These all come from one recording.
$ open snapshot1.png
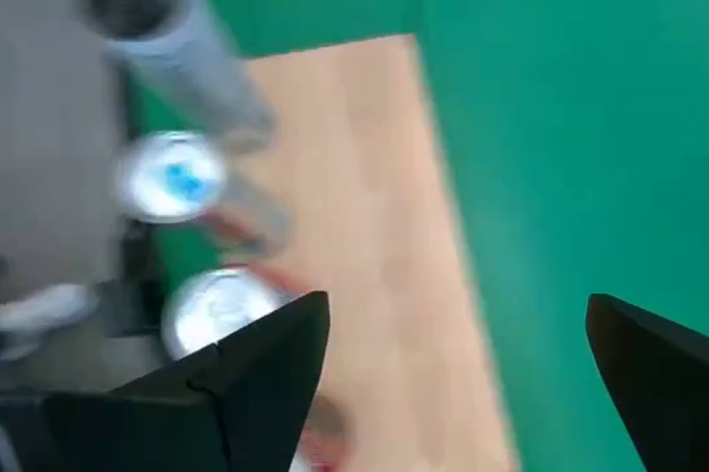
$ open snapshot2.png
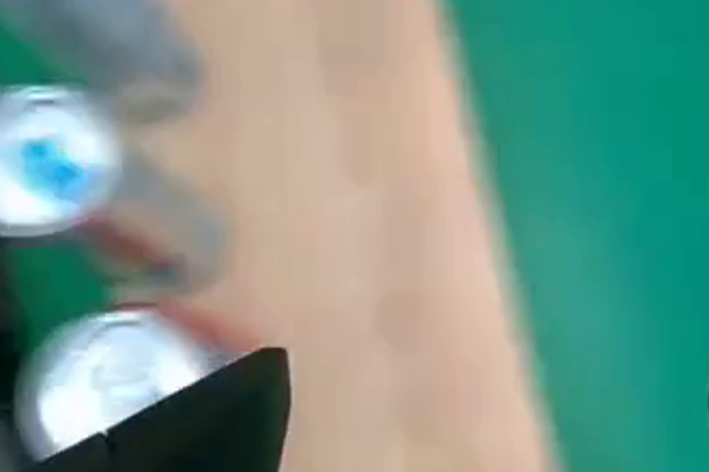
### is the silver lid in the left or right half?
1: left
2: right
1

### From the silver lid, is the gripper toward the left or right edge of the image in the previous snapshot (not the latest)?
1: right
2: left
1

